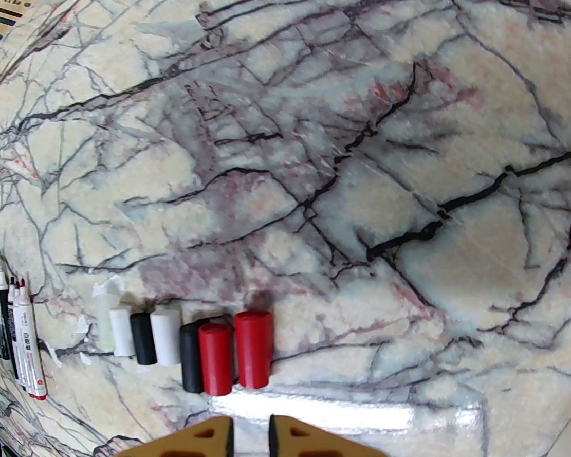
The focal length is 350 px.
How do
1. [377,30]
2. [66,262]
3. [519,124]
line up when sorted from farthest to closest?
[66,262] → [377,30] → [519,124]

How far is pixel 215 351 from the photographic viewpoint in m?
0.16

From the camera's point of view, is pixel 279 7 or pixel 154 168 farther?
pixel 154 168

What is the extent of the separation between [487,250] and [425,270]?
3.1 cm

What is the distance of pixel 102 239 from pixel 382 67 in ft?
0.66

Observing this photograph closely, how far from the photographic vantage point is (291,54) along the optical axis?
162 millimetres

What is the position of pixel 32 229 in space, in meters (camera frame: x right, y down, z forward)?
(-0.230, 0.000, 0.252)

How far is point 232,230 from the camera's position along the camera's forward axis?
17.5cm

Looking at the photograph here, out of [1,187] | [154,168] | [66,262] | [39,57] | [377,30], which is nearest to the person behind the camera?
[377,30]

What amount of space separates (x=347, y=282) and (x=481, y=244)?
0.06 meters

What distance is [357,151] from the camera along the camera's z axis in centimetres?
15.2

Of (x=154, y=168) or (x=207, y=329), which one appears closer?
(x=207, y=329)

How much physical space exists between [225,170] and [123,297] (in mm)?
110

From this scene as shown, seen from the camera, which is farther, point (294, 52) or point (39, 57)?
point (39, 57)

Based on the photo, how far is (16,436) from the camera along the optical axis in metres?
0.33

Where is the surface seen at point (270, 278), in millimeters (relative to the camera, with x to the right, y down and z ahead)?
(-7, 24, 168)

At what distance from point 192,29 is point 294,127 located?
0.327ft

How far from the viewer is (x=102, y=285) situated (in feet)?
0.70

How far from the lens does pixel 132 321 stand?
0.612ft

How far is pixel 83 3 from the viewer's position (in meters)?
0.23

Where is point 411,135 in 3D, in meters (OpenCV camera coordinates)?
(0.057, -0.041, 0.143)

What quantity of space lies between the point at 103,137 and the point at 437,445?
282 millimetres

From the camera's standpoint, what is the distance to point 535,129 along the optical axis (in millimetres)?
120
